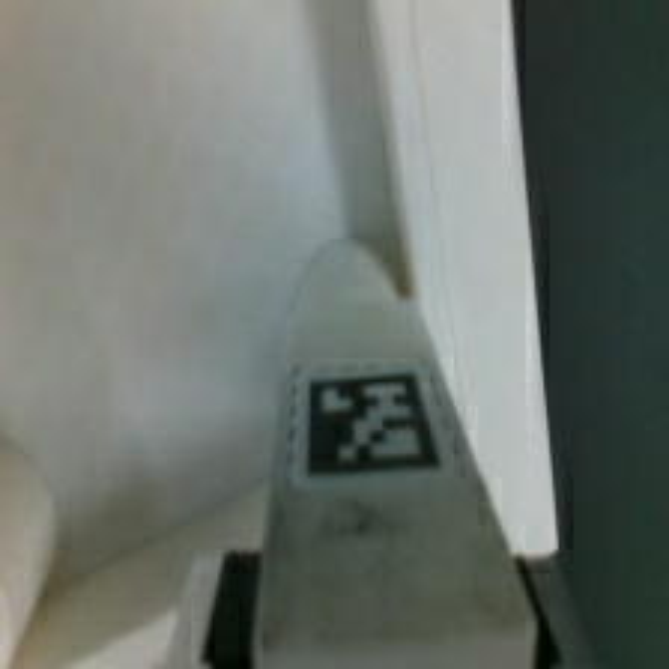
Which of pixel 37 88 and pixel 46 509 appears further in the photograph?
pixel 46 509

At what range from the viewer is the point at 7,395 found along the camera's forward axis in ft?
0.47

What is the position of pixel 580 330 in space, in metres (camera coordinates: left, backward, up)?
(-0.077, -0.151, 0.000)

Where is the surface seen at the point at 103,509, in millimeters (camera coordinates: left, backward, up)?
(75, -151, -32)

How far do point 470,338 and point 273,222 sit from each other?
0.06 metres

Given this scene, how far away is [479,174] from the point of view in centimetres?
10.9

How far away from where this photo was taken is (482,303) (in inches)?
4.55

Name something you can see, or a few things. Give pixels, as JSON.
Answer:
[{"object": "leg", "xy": [365, 506]}]

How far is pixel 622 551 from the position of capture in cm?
16.8

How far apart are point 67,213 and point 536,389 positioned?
130 mm

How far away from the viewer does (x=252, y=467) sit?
150mm

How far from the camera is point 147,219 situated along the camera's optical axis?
13.4 cm

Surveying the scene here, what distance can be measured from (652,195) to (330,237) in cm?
9.8

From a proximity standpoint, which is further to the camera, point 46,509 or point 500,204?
point 46,509

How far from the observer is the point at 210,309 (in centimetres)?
14.0

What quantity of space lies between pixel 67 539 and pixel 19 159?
68 mm

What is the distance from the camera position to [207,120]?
12.9cm
